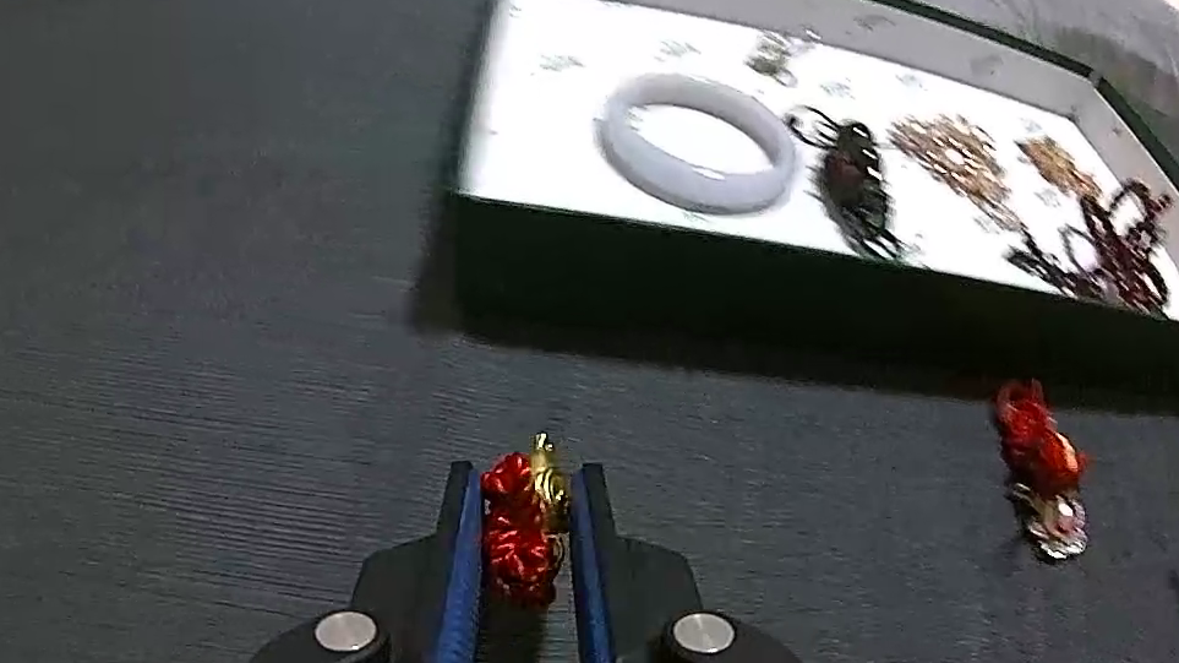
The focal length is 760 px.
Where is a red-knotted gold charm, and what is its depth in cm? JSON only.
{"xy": [525, 525], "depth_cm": 11.2}
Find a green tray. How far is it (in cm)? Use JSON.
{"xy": [836, 295], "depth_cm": 17.5}
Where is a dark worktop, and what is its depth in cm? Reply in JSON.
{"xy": [38, 369], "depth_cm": 15.7}
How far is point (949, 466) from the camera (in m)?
0.172
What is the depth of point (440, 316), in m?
0.186
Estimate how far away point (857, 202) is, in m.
0.232
